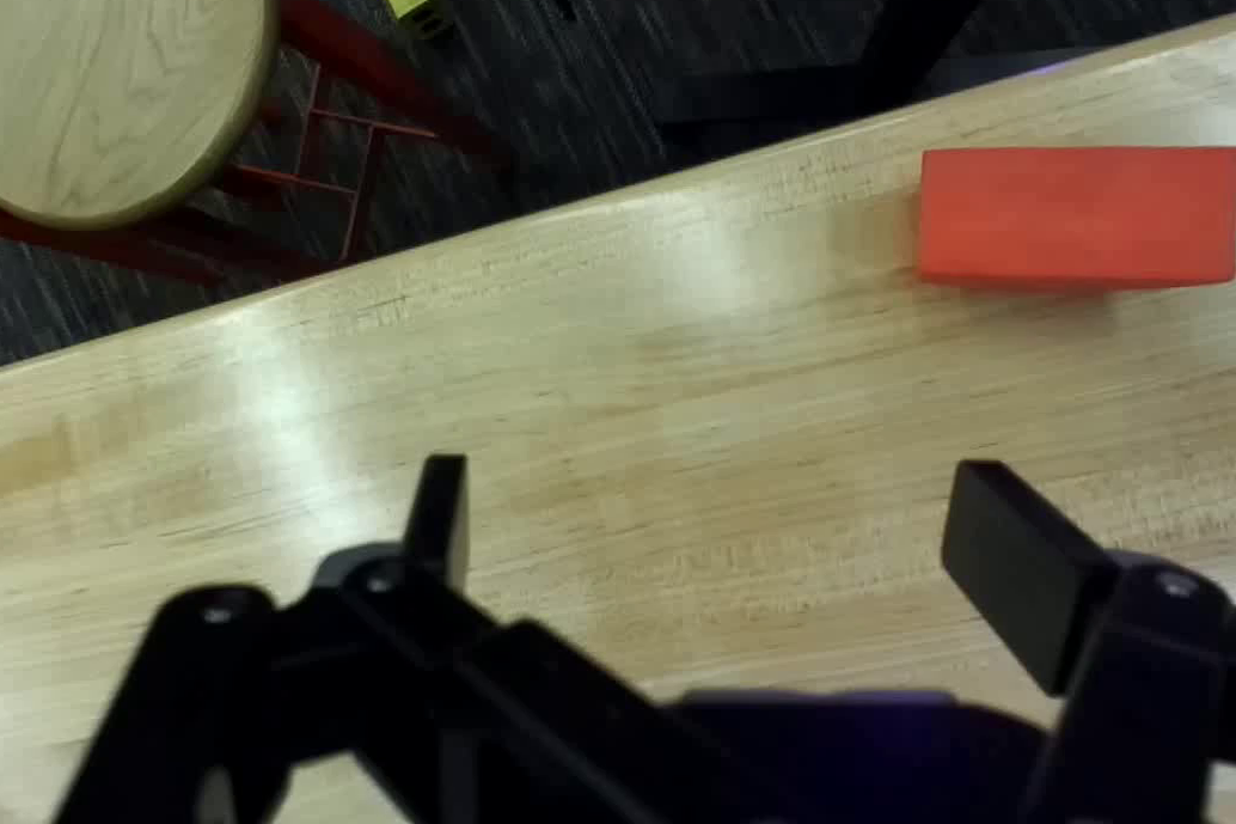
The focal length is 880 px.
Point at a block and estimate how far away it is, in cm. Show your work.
Position in the image: (1045, 218)
Edges: (1078, 147), (1078, 290)
Size in the image = 290 − 147 = 143 px
Real size ≈ 4.0 cm
Depth = focal length × real size / size in the image = 880 × 4.0 / 143 = 24.6 cm
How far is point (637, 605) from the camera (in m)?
0.319
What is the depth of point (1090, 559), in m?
0.124
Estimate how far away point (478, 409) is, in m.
0.330
